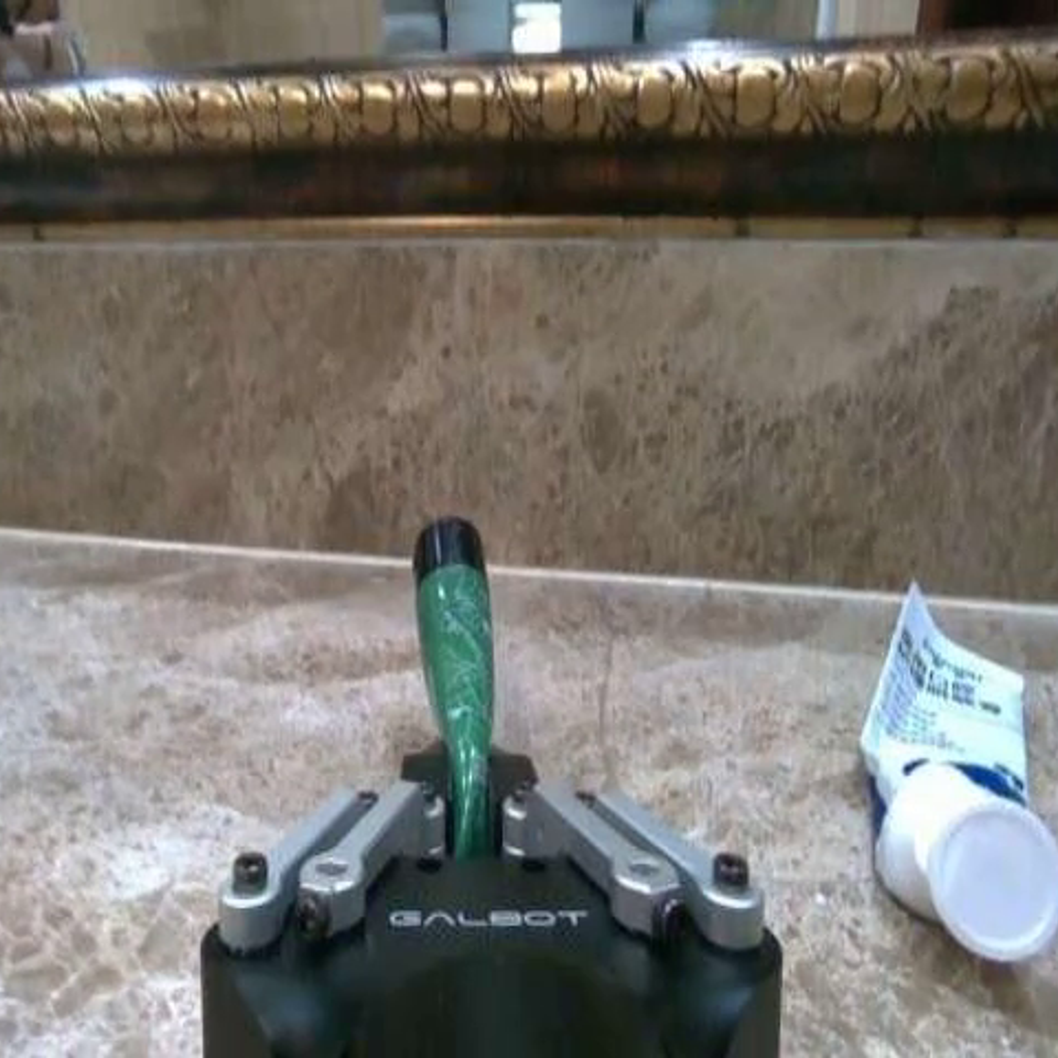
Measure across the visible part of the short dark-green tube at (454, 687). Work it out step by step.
Real size ≈ 1.9 cm
Edges: (429, 690), (495, 684)
Size in pixels = √((495 - 429)² + (690 - 684)²) = 66 px
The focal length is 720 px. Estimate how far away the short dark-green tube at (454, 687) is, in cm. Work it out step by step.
Depth = focal length × real size / size in pixels = 720 × 1.9 / 66 = 20.7 cm
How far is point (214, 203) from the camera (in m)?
0.351
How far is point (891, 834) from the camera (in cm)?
19.2
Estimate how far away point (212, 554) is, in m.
0.391
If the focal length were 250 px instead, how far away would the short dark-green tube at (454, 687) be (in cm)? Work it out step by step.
Depth = focal length × real size / size in pixels = 250 × 1.9 / 66 = 7.2 cm
